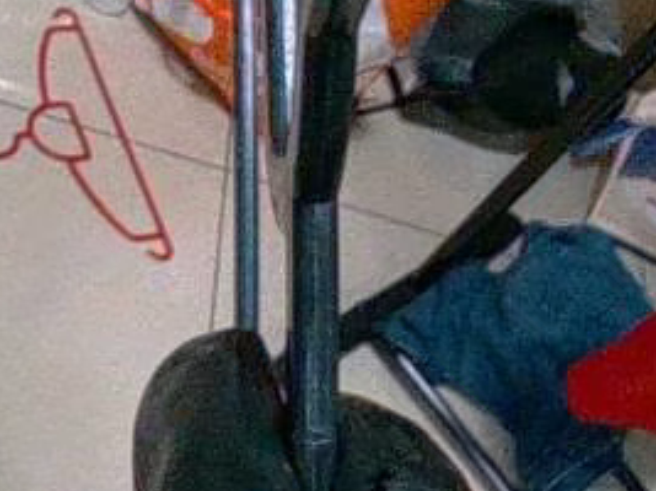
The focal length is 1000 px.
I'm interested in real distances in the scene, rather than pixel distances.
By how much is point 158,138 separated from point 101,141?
0.205ft

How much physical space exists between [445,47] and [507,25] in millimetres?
72

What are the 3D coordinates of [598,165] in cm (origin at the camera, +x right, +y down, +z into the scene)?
(34.4, -9.9, 134.7)

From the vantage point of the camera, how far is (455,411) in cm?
102.0

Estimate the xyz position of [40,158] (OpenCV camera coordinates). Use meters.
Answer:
(-0.286, -0.086, 0.973)

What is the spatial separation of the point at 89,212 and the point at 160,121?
0.15m

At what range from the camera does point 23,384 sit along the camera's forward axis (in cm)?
83.1

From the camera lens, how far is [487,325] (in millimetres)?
1035

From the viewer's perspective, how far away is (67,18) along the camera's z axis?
1092mm

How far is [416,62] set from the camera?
1202 mm

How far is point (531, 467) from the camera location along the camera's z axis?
99.2 cm

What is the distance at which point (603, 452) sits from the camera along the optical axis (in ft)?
3.21

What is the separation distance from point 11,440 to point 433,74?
658mm

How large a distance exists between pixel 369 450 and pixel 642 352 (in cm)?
75.6

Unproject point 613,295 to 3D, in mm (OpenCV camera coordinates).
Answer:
(315, 60, 1154)

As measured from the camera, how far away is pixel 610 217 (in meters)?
1.30

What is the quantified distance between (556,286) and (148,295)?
44.5 cm

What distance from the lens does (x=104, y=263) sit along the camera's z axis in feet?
3.06
